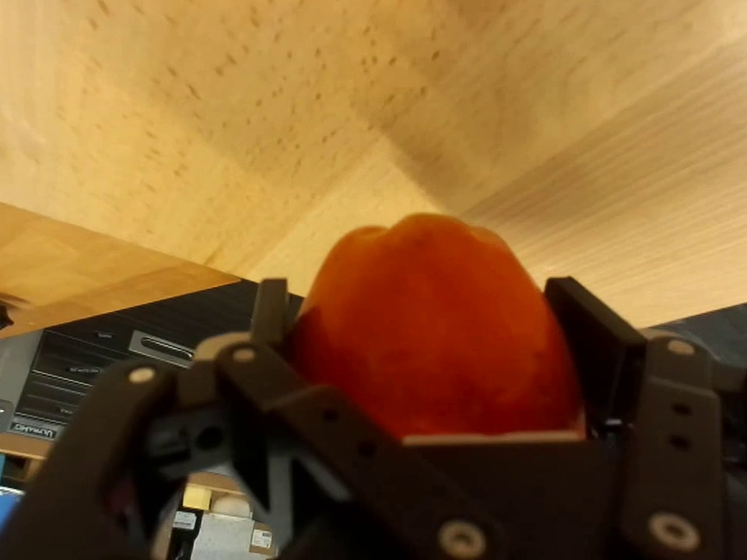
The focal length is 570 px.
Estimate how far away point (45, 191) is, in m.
0.226
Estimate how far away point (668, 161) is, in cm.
15.2
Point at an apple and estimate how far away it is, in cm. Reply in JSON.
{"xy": [435, 334], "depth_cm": 11.7}
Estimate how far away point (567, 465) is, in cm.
8.8
